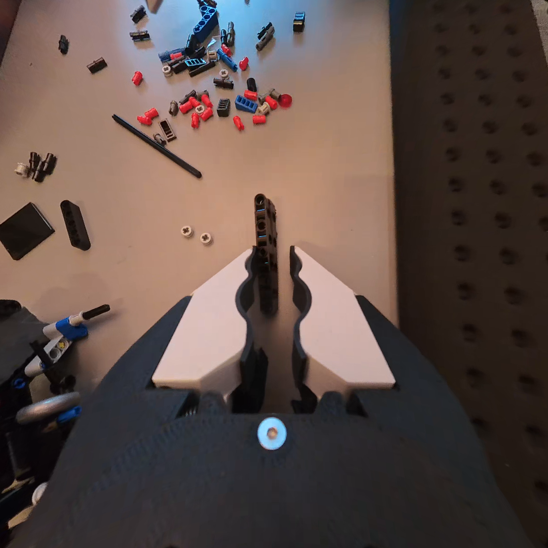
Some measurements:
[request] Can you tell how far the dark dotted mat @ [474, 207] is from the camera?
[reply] around 13.4 cm
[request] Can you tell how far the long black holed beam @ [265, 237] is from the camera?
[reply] around 13.9 cm
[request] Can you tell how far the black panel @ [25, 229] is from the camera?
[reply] around 16.7 cm
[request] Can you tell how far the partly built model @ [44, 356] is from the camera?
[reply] around 11.9 cm
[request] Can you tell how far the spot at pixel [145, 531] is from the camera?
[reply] around 3.8 cm
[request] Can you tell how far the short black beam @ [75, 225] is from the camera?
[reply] around 16.0 cm
